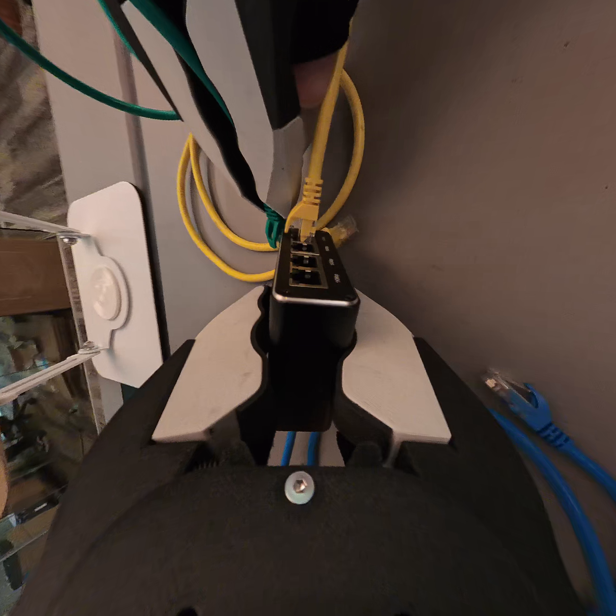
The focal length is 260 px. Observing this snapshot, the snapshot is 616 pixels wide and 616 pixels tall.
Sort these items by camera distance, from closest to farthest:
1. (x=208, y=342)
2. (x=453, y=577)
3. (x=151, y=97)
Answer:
1. (x=453, y=577)
2. (x=208, y=342)
3. (x=151, y=97)

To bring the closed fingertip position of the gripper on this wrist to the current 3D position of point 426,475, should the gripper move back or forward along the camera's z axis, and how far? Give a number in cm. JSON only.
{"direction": "back", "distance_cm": 8.9}

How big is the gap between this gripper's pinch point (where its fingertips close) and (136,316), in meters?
0.236

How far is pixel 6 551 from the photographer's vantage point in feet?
7.061

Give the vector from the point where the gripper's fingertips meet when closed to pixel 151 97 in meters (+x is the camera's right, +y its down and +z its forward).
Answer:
(-0.136, -0.175, 0.082)

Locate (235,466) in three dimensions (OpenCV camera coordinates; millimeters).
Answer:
(-16, 35, 56)

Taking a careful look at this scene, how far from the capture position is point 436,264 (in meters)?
0.139

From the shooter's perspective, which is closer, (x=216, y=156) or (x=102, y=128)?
(x=216, y=156)

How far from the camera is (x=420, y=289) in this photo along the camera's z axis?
145 mm

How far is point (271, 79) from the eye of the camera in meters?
0.080

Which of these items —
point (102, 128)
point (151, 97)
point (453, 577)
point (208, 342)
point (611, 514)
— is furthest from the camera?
point (102, 128)

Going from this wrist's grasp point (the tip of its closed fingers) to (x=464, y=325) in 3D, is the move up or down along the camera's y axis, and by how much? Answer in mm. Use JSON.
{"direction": "down", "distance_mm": 18}

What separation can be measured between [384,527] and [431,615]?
0.011m

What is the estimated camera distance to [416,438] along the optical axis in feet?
0.204

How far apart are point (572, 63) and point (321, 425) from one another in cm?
17.7

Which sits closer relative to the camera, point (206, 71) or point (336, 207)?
point (206, 71)

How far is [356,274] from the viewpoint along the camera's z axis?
0.528 ft

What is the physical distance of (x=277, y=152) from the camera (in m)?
0.103

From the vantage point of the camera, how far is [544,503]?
0.130m

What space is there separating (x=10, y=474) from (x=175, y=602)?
487.0cm

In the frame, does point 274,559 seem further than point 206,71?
No

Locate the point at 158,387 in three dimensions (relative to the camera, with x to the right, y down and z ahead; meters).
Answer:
(-0.043, 0.023, 0.075)

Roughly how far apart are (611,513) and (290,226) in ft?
0.665

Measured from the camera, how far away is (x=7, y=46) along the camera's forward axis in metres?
1.903

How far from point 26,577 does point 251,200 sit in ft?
12.488

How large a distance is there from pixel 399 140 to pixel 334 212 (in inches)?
1.95

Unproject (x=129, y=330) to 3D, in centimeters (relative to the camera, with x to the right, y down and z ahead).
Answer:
(-20.6, 2.6, 29.7)
